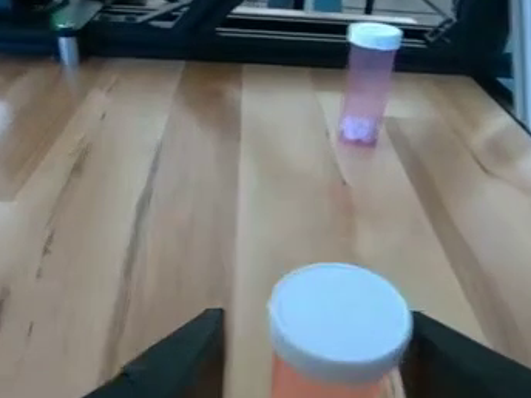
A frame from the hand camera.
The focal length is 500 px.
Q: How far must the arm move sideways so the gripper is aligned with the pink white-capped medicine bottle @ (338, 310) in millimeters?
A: 2 to the right
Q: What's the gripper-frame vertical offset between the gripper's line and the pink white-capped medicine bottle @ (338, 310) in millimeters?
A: 12 up
